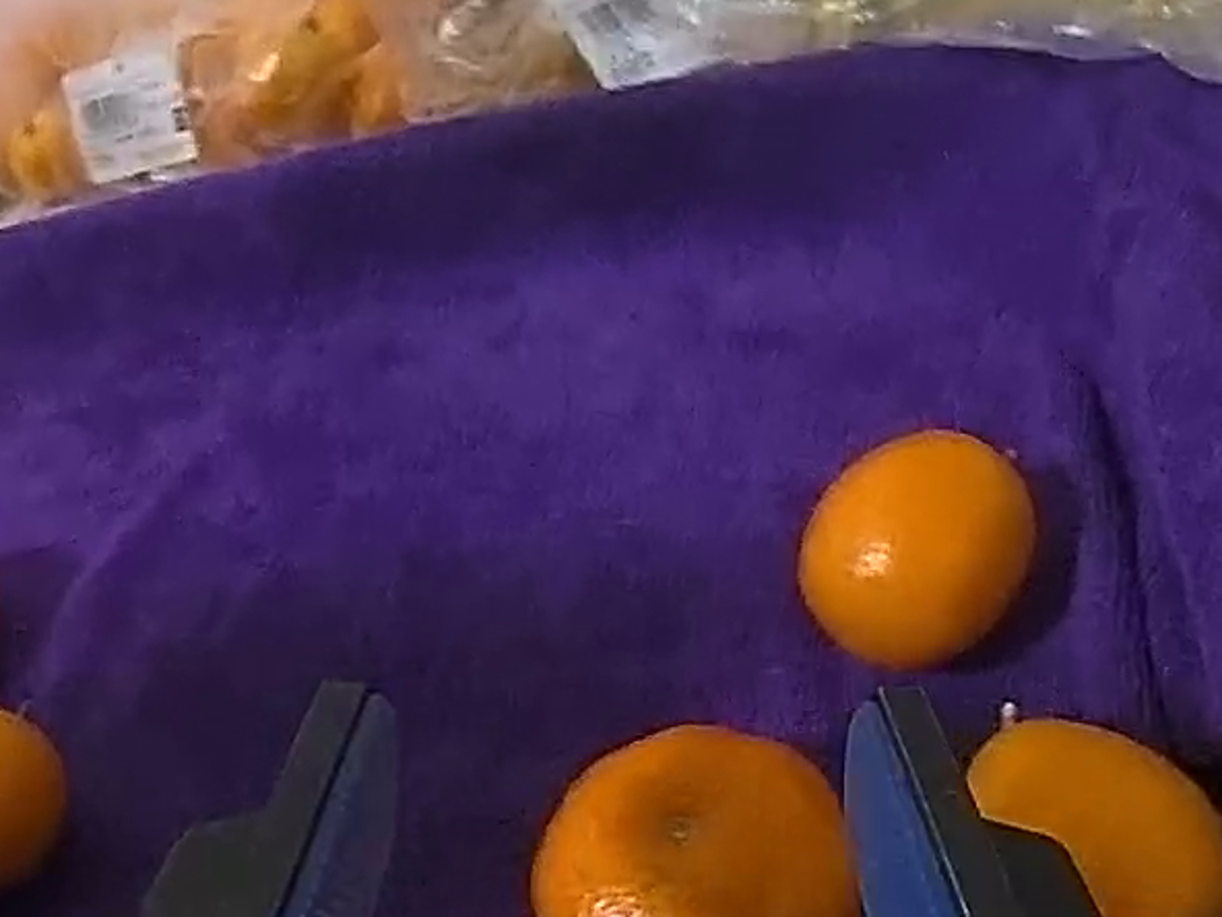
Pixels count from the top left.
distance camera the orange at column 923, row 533 17 centimetres
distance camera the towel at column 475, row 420 25 centimetres
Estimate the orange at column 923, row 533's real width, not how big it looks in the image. 4 centimetres
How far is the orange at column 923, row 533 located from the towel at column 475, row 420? 11 centimetres
